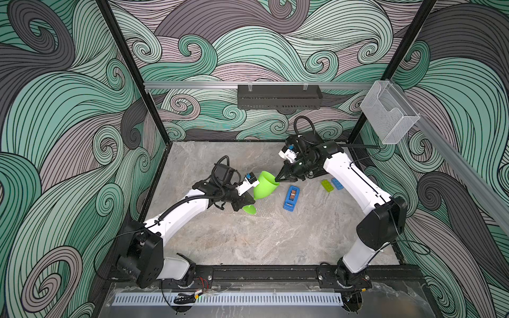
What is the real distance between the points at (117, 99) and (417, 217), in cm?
134.2
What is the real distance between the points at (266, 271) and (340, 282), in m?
0.275
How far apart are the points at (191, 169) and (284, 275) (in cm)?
70.2
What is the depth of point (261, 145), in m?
1.224
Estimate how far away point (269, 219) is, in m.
0.906
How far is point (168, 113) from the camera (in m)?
1.131
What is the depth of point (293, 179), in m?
0.715
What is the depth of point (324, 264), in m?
0.765
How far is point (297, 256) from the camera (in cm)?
80.5
